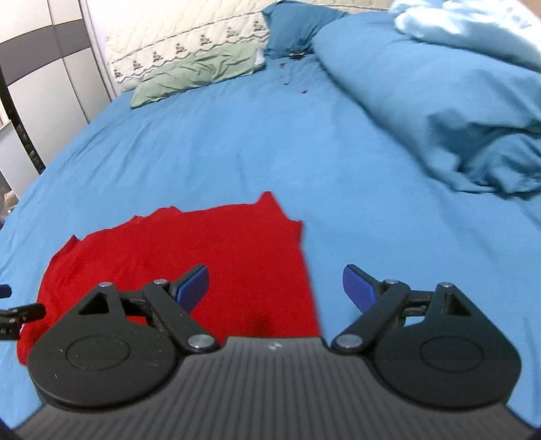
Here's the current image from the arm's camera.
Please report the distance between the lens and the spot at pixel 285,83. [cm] approx. 86.3 cm
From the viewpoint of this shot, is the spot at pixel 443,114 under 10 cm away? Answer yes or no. no
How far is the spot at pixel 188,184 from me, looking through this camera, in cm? approx. 45.7 cm
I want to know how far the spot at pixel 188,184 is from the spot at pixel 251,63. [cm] approx. 80.3 cm
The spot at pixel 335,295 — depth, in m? approx. 0.251 m
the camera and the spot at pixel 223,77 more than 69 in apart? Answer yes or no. no
